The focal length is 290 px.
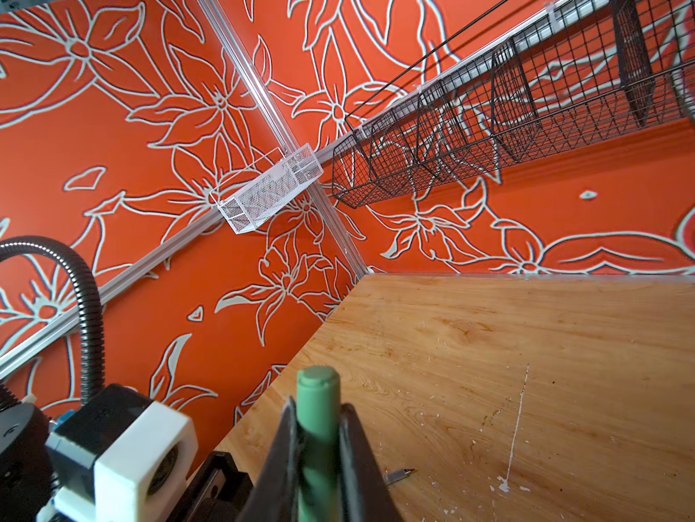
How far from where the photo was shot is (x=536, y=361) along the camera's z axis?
47.6 centimetres

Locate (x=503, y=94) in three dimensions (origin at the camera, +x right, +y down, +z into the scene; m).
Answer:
(0.239, -0.241, 0.470)

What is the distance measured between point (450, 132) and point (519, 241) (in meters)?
0.250

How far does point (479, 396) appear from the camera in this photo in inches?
18.75

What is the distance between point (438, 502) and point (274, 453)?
0.423 meters

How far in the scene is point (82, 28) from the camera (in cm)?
57.2

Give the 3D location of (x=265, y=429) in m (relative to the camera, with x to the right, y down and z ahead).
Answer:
(-0.186, 0.350, 0.645)

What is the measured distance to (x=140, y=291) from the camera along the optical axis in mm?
629

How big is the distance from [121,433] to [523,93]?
0.575 metres

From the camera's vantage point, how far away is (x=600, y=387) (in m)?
0.409

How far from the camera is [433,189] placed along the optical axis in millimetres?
681

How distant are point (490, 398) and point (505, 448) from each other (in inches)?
2.79

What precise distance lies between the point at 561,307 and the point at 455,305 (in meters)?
0.184

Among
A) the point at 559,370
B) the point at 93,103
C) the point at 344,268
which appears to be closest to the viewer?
the point at 559,370

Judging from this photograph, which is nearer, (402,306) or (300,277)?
(402,306)

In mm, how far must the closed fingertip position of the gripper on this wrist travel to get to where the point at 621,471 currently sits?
412

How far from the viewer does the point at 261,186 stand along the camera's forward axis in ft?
2.187

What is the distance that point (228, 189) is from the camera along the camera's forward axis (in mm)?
766

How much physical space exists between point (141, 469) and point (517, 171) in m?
0.626

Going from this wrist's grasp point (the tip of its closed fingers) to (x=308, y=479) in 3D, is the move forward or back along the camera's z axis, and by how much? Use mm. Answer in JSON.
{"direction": "back", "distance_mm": 30}

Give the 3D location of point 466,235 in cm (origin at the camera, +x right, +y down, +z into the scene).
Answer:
(26.8, -5.7, 69.4)

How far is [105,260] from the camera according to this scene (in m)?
0.591

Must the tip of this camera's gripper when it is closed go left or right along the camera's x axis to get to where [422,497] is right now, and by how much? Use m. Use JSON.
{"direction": "right", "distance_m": 0.107}

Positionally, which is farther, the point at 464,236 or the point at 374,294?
the point at 374,294

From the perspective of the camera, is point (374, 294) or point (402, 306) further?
point (374, 294)

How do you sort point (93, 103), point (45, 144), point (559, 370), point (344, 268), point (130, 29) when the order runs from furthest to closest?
1. point (344, 268)
2. point (130, 29)
3. point (93, 103)
4. point (45, 144)
5. point (559, 370)

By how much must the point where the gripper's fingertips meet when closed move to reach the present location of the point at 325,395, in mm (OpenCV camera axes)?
(4, -15, -17)
